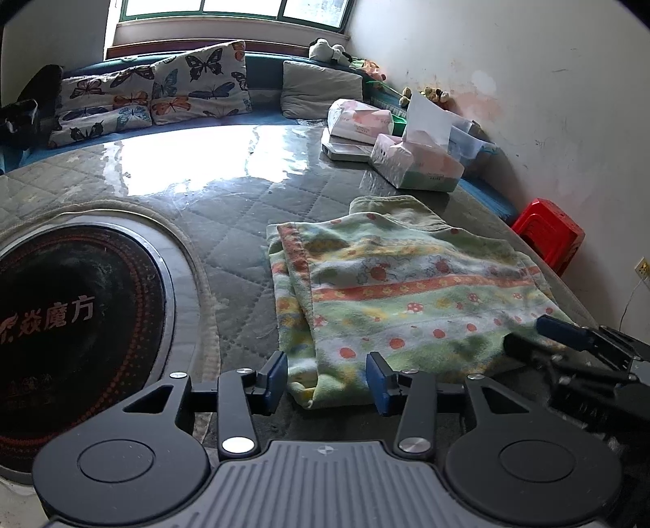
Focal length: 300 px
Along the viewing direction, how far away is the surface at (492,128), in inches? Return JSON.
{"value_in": 58.4}

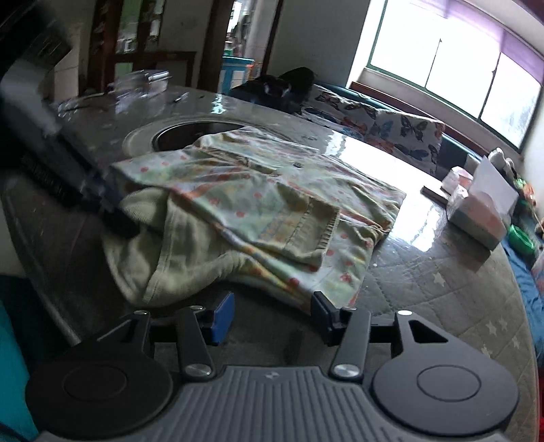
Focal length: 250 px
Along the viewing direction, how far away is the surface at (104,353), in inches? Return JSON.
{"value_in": 2.2}

